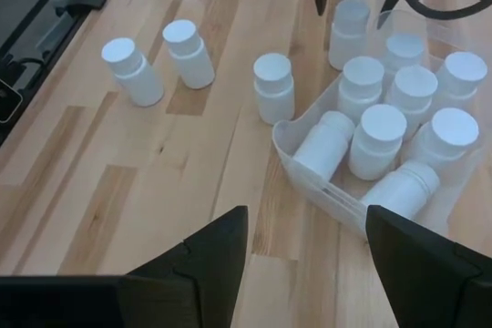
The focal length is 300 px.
What is the current distance between the fingertips and the bottle at pixel [134, 73]?
[A] 11.4in
[B] 23.1in
A
If we only count the gripper's forward direction, how far is the white cap at pixel [121, 55] from the fingertips?
[A] 8.9in
[B] 5.0in
A
Should you shift left or right to be lined up with the white cap at pixel [121, 55]?
[A] left
[B] right
A
